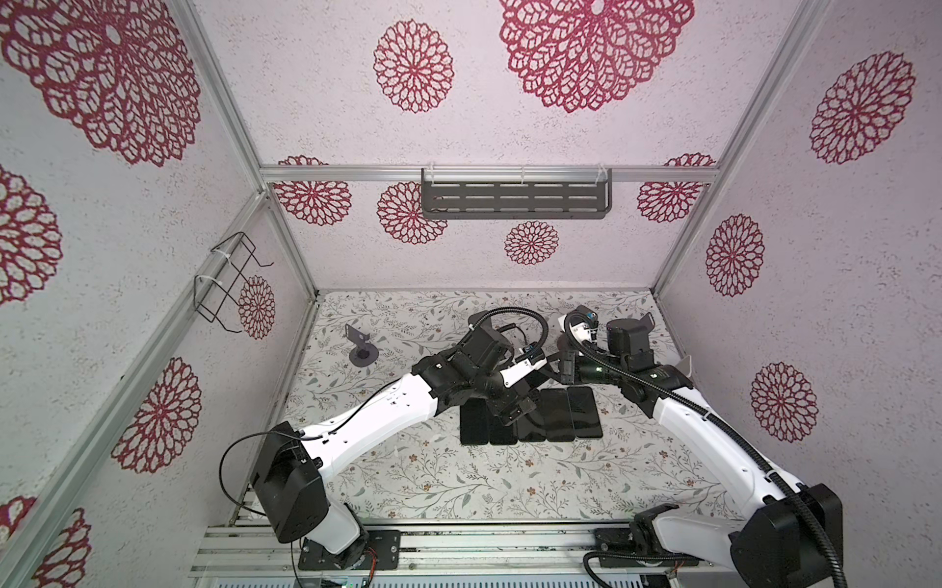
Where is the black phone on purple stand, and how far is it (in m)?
(474, 428), 0.923 m
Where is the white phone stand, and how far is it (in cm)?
(686, 365), 91.1 cm
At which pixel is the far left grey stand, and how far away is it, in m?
(365, 354), 1.064 m
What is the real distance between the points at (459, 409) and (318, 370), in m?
0.427
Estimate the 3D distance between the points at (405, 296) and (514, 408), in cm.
68.3
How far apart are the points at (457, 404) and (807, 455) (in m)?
0.737
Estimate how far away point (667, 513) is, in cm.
65.9
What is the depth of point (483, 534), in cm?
78.3
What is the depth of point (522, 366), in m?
0.660
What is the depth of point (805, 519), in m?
0.440
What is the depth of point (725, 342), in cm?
97.8
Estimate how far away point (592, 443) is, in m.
0.909
